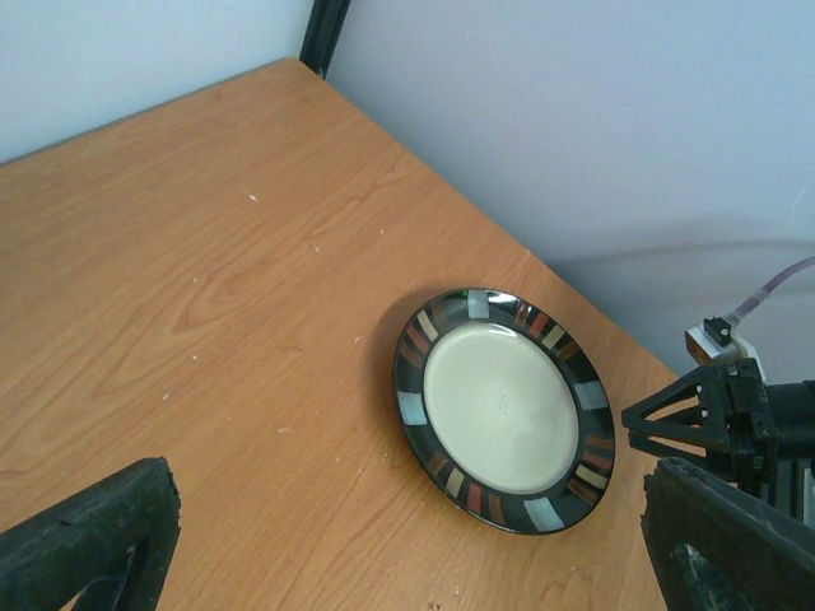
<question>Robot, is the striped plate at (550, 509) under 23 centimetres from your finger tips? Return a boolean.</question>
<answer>False</answer>
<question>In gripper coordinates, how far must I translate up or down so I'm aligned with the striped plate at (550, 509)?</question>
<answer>Down 24.3 centimetres</answer>
